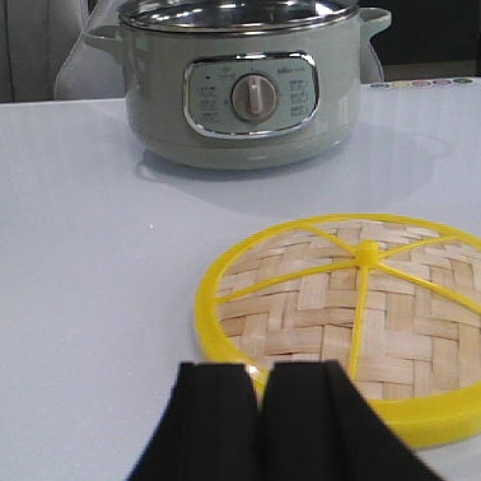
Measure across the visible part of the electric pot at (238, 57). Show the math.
True size ≈ 24.9 cm
Edges: (118, 14), (355, 117)
Size in the image = √((355 - 118)² + (117 - 14)²) = 258 px
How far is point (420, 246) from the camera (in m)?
0.423
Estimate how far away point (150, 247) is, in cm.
50.1
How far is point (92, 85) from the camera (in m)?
0.911
